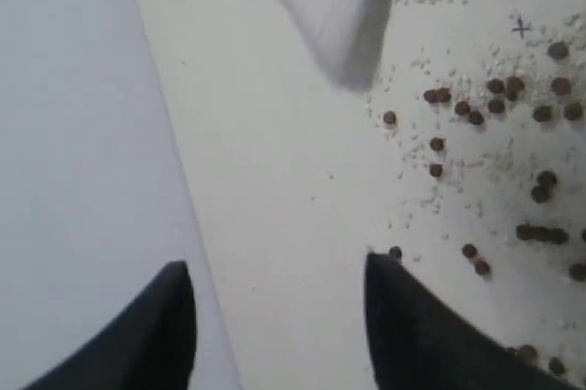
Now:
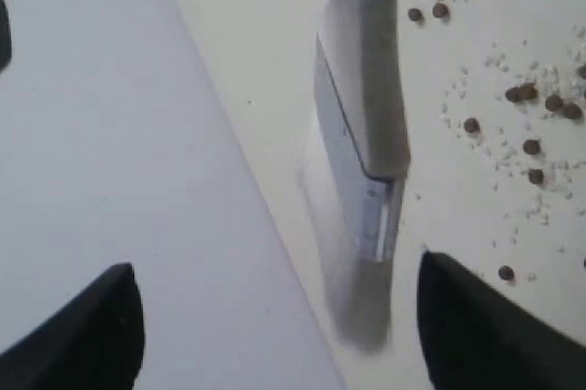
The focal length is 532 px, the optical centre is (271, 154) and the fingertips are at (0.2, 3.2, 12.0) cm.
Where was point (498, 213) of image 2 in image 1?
[398, 200]
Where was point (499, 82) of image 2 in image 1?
[420, 83]
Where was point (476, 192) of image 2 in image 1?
[382, 178]
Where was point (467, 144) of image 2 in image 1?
[383, 134]
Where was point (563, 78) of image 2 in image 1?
[474, 88]
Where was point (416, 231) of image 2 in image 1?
[323, 208]
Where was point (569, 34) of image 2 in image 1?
[486, 50]
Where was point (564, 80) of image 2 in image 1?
[474, 90]
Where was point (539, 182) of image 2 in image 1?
[438, 176]
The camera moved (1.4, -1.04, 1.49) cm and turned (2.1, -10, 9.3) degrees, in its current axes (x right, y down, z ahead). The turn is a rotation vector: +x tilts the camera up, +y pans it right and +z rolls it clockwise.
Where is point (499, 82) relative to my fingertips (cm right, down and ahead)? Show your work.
In image 1: (420, 83)
Lens distortion: small
With the camera's turn undone = (420, 83) rotated by (-2.1, 10, -9.3) degrees = (512, 66)
Disparity in y = 66 - 82 = -16 px
Pixels from centre = 66 - 154 = -88 px
Depth = (focal length * move down - pixels from centre * move ahead) / disparity = (532 * (-1.04) - (-88) * 1.49) / (-16) = (-553.28 - (-131.12)) / (-16) = -422.16 / (-16) = 26.4 cm
Right of the camera = (x - centre x) * depth / focal length = (499 - 271) * 26.4 / 532 = 11.3 cm
Down from the camera = (y - centre y) * depth / focal length = (82 - 154) * 26.4 / 532 = -3.6 cm
From the fingertips = (right, down, depth) - fingertips = (11.3, -3.6, 26.4) - (0.2, 3.2, 12.0) = (11.1, -6.8, 14.4) cm
Between the fingers? no
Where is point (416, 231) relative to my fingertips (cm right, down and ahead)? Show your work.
In image 1: (323, 208)
Lens distortion: small
With the camera's turn undone = (323, 208) rotated by (-2.1, 10, -9.3) degrees = (430, 213)
Disparity in y = 213 - 231 = -18 px
Pixels from centre = 213 - 154 = 59 px
Depth = (focal length * move down - pixels from centre * move ahead) / disparity = (532 * (-1.04) - 59 * 1.49) / (-18) = (-553.28 - 87.91) / (-18) = -641.19 / (-18) = 35.6 cm
Right of the camera = (x - centre x) * depth / focal length = (416 - 271) * 35.6 / 532 = 9.7 cm
Down from the camera = (y - centre y) * depth / focal length = (231 - 154) * 35.6 / 532 = 5.2 cm
From the fingertips = (right, down, depth) - fingertips = (9.7, 5.2, 35.6) - (0.2, 3.2, 12.0) = (9.5, 2.0, 23.6) cm
Between the fingers? no
